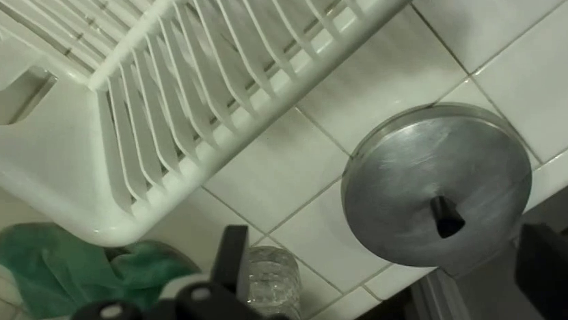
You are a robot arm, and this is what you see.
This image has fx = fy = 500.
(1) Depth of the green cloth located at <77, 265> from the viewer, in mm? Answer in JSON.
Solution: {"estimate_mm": 449}
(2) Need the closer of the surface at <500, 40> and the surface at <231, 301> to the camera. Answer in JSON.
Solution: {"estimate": "surface at <231, 301>"}
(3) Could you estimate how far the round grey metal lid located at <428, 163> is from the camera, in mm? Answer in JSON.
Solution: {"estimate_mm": 388}
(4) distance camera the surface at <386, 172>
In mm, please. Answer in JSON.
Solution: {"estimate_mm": 396}
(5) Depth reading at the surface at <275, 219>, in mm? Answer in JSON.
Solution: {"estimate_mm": 455}
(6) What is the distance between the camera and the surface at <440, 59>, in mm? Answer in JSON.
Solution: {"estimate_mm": 370}
